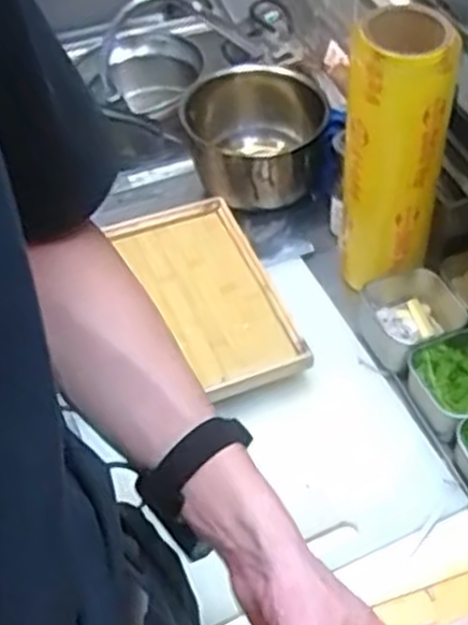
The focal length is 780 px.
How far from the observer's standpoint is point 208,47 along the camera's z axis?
1354mm

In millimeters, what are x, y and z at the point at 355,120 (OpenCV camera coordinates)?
(124, -186, 807)

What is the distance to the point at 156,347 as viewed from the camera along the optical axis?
50.8 cm

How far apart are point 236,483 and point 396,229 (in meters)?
0.49

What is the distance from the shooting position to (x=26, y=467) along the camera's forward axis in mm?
340

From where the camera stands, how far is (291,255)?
1009 mm

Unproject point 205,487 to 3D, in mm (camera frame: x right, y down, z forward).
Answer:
(-18, 108, 474)

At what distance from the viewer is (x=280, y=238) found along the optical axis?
1.02 metres

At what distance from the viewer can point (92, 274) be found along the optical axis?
0.51 m

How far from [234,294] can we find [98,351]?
415mm

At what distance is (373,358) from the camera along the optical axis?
2.900 feet

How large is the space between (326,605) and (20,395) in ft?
0.74

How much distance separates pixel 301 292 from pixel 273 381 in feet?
0.52

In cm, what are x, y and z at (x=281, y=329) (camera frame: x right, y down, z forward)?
(5.3, 2.0, 86.2)

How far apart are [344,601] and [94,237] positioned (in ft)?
0.90

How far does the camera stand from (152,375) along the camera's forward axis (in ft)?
1.64

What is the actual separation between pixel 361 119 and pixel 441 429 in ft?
1.06

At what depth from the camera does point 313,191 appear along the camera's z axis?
1.08 meters
